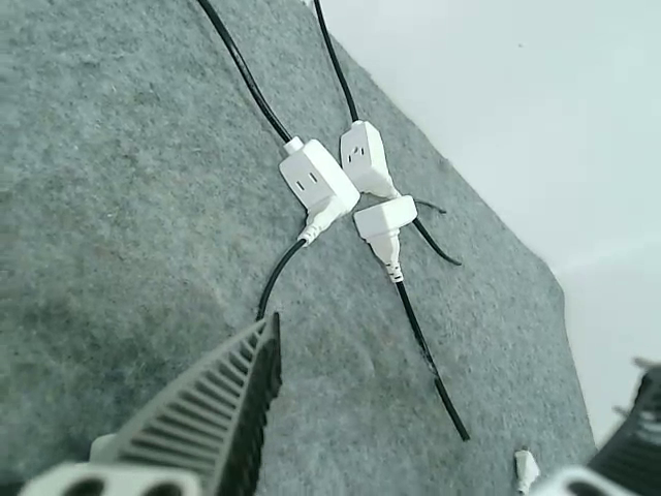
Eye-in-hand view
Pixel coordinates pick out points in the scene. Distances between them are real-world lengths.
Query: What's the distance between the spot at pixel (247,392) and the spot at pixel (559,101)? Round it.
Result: 0.52 m
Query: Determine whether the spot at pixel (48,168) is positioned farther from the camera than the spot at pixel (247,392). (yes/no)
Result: yes
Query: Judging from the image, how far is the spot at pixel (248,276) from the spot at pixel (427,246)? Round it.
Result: 0.23 m
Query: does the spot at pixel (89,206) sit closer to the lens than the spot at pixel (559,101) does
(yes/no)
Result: yes
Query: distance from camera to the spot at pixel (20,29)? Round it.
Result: 0.19 m
